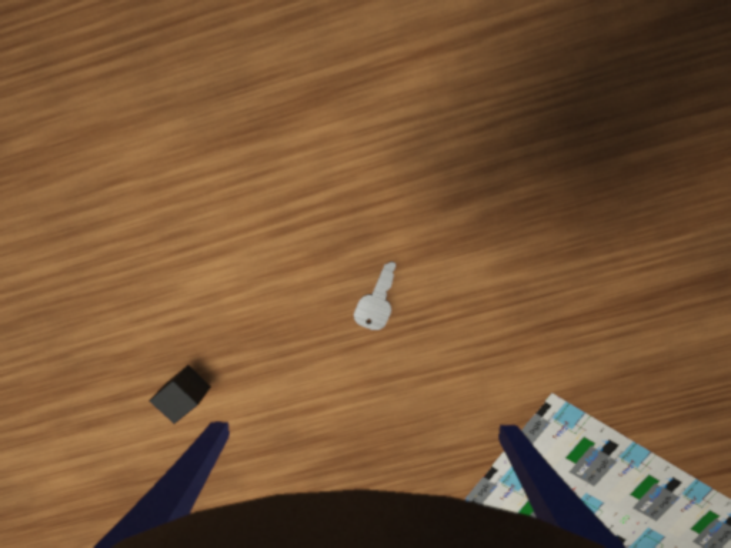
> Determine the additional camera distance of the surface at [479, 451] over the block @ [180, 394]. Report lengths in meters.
0.036
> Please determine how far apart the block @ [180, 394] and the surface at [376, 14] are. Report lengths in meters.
0.226
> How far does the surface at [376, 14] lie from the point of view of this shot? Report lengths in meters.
0.188
